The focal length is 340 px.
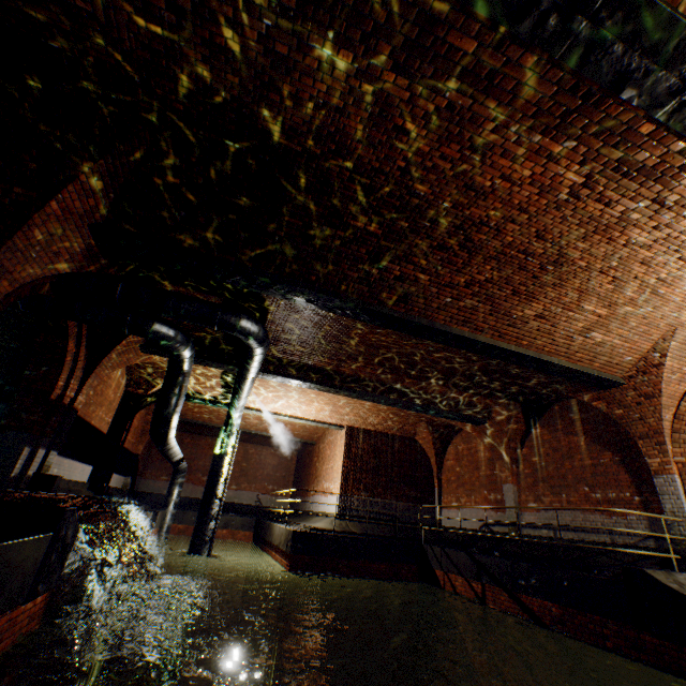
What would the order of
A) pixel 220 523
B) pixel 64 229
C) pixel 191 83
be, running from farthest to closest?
pixel 220 523 → pixel 64 229 → pixel 191 83

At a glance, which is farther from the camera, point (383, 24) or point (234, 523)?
point (234, 523)

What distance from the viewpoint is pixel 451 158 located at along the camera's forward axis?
14.3 feet

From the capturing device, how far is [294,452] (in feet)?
80.7

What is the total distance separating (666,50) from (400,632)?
49.2 ft

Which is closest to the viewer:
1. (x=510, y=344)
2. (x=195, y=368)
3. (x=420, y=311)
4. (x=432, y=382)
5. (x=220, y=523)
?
(x=420, y=311)

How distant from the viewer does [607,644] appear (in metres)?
6.75

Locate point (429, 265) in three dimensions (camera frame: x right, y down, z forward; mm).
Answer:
(1546, -1392, 6145)

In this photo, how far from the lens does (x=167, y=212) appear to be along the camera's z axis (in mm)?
5500

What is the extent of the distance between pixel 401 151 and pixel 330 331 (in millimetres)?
5074

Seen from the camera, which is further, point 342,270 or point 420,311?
point 420,311

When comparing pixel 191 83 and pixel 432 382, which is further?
pixel 432 382

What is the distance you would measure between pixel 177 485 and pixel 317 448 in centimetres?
737

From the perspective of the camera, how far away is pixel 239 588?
18609mm

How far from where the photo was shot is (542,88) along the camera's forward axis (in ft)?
11.1

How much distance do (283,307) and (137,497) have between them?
17435 millimetres

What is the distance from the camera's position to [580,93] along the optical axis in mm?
3379

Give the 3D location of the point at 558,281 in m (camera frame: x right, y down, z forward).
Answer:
(3.94, -1.12, 6.26)

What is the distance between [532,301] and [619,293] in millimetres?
1460

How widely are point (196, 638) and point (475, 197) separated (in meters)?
20.8

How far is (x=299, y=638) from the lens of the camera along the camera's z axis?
1056cm

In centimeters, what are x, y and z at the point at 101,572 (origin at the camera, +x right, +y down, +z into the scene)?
(-513, 488, 728)

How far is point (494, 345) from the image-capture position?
25.1ft
